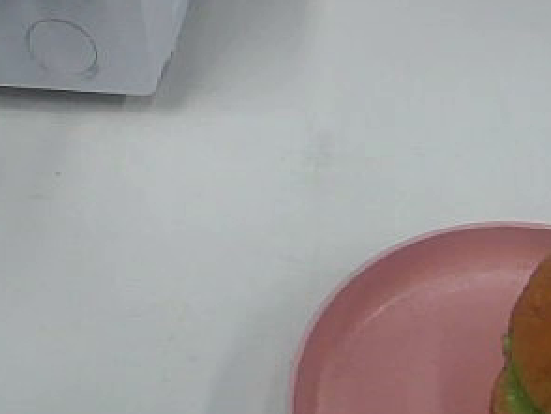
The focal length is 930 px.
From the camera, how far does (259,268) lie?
1.492ft

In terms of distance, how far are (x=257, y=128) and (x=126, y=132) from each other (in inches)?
2.80

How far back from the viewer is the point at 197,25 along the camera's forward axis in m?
0.592

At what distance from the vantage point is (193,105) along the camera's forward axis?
541 millimetres

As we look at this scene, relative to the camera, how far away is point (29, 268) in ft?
1.508

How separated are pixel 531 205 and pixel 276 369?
16.6 centimetres

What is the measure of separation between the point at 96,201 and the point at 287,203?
0.097m

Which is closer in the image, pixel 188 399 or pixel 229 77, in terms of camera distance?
pixel 188 399

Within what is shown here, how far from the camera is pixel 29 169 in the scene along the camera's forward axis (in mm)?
507

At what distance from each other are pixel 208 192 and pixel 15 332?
119 millimetres

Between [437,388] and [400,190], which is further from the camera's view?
[400,190]

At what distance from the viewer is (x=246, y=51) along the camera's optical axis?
0.574m

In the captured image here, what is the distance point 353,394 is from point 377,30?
0.880 ft

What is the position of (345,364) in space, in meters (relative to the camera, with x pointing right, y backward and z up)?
(0.031, -0.410, -0.070)

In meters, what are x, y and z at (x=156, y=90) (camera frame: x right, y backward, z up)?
(-0.067, -0.548, 0.066)

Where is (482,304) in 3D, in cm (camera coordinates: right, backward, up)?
(9.7, -43.1, -4.6)

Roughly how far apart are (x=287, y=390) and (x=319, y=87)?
8.70 inches

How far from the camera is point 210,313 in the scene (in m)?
0.437

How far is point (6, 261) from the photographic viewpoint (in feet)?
1.522

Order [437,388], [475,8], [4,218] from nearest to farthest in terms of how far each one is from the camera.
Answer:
1. [437,388]
2. [4,218]
3. [475,8]

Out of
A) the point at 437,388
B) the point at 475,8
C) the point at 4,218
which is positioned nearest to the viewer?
the point at 437,388

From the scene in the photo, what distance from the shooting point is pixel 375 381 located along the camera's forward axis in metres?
0.404

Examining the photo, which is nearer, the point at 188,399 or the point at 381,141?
the point at 188,399
